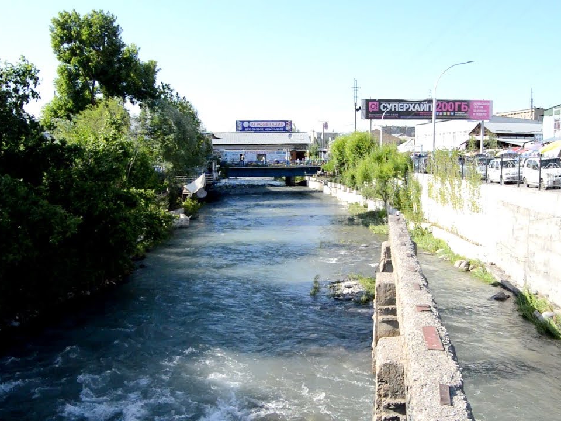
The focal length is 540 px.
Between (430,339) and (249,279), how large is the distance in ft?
46.0

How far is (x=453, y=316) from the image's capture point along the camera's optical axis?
50.4ft

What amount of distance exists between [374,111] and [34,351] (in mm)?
47162

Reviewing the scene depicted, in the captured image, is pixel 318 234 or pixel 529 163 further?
pixel 318 234

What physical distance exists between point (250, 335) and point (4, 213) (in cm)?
674

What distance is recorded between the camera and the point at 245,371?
12277mm

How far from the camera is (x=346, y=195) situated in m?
51.8

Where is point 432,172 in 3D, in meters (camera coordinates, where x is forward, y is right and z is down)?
(28.92, 8.18, -2.03)

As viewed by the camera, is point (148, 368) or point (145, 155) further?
point (145, 155)

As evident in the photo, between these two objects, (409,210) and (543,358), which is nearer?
(543,358)

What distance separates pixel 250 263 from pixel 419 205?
1236 cm

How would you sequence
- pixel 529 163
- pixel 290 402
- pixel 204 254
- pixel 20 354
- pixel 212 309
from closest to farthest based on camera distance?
pixel 290 402 → pixel 20 354 → pixel 212 309 → pixel 529 163 → pixel 204 254

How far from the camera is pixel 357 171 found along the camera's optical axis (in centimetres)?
4117

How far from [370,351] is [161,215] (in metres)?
12.8

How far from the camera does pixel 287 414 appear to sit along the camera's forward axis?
10273 mm

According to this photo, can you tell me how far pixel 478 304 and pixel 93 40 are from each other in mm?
38335

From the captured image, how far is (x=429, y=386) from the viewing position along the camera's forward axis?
565cm

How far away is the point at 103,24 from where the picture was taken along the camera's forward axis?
44276mm

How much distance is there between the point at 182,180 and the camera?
166 feet

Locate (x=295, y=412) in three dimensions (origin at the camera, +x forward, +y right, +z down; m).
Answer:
(10.31, 0.29, 3.85)

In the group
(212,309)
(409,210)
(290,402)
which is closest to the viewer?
(290,402)

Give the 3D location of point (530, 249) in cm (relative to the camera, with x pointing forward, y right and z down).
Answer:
(1676, 783, 122)

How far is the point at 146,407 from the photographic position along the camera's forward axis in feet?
35.2
